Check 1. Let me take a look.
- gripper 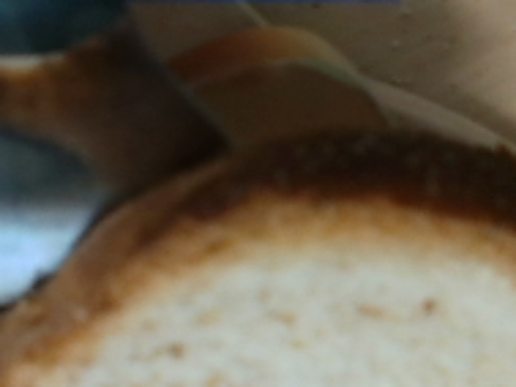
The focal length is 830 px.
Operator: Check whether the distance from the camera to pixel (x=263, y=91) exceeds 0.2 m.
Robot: No
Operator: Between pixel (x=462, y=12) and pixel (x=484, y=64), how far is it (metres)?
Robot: Around 0.008 m
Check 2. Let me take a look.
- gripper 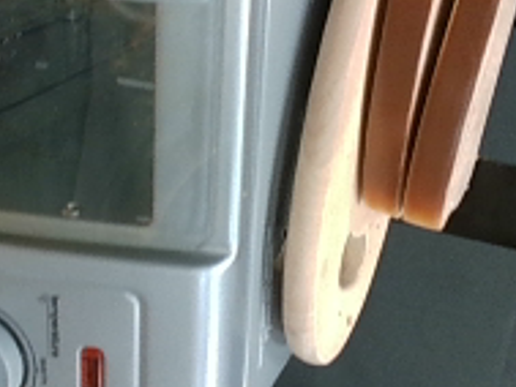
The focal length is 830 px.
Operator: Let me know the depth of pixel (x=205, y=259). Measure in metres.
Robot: Around 0.230 m
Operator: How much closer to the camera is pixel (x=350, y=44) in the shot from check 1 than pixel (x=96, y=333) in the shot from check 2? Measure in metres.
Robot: 0.128 m
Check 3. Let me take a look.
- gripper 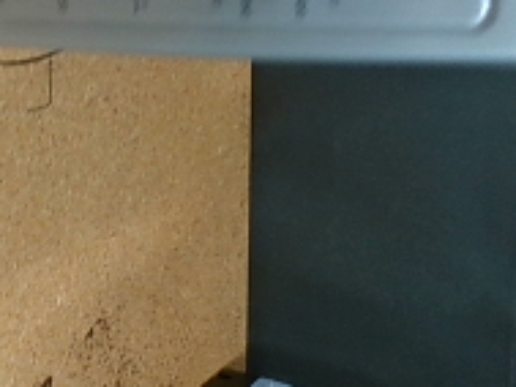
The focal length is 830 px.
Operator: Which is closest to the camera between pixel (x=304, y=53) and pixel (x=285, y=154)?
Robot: Pixel (x=304, y=53)
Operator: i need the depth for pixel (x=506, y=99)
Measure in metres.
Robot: Around 0.528 m
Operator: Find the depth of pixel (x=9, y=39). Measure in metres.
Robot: Around 0.241 m
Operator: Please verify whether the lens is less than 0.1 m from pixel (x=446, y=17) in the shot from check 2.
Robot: No
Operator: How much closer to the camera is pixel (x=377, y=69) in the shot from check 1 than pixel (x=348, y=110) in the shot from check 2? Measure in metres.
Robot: 0.126 m
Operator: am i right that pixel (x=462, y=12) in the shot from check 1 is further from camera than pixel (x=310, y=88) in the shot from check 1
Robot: Yes
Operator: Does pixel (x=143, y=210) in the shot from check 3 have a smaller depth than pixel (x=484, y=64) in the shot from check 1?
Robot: No
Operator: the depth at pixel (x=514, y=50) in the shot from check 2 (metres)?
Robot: Around 0.505 m
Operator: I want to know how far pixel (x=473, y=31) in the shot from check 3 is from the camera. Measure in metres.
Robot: Around 0.205 m
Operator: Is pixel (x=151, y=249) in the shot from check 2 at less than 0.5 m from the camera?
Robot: Yes
